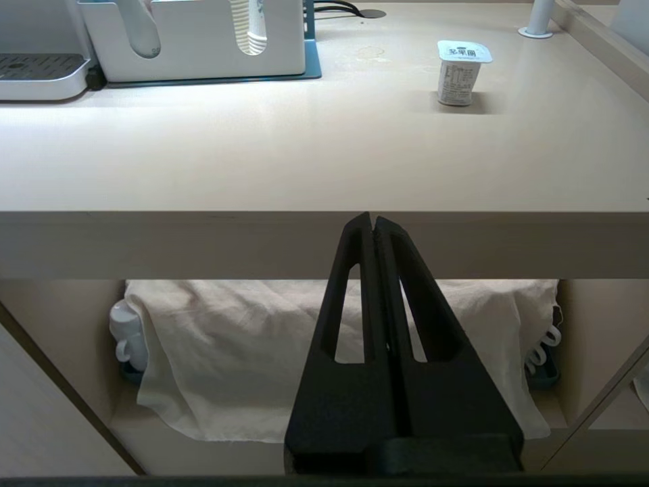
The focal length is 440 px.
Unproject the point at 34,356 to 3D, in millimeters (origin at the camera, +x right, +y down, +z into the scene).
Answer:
(-385, 150, 587)

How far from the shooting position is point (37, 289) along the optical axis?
1.924 ft

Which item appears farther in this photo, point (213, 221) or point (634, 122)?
point (634, 122)

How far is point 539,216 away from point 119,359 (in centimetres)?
66.6

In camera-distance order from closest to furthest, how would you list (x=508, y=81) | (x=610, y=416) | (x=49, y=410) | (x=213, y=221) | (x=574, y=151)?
(x=213, y=221) < (x=574, y=151) < (x=508, y=81) < (x=49, y=410) < (x=610, y=416)

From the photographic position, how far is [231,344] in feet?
2.48

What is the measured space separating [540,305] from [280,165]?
0.51 meters

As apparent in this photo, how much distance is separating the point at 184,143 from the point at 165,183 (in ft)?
0.26

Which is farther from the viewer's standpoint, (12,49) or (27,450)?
(27,450)

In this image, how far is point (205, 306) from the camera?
74.4 centimetres

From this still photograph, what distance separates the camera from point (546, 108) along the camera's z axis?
0.55m

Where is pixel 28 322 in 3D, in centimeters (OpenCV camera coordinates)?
(-38.4, 10.3, 57.3)

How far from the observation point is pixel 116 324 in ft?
2.39

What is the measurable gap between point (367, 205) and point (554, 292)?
0.49 metres

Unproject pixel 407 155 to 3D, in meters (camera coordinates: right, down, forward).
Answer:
(0.090, -0.096, 0.477)

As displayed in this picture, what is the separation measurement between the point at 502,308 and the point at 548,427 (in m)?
0.25

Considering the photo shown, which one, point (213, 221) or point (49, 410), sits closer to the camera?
point (213, 221)

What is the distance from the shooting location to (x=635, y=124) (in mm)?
519

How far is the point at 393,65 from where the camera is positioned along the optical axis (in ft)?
2.17

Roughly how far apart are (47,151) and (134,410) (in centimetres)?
50.0

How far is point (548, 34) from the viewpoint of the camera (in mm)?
749

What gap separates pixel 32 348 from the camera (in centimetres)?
58.4

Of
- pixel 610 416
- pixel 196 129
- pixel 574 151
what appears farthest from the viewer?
pixel 610 416
